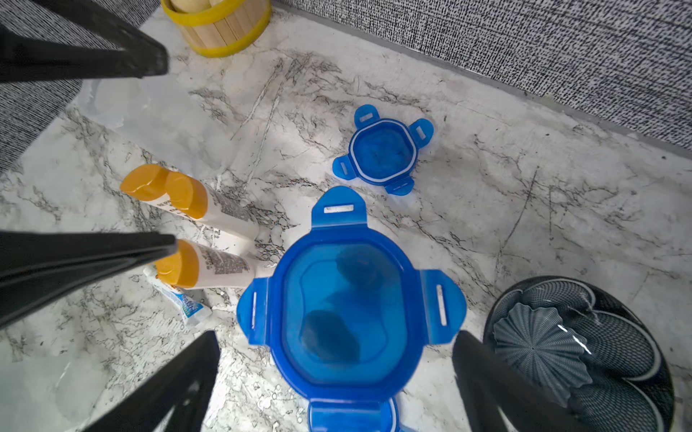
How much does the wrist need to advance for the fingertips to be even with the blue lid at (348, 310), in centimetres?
Roughly 3.3 cm ahead of the tips.
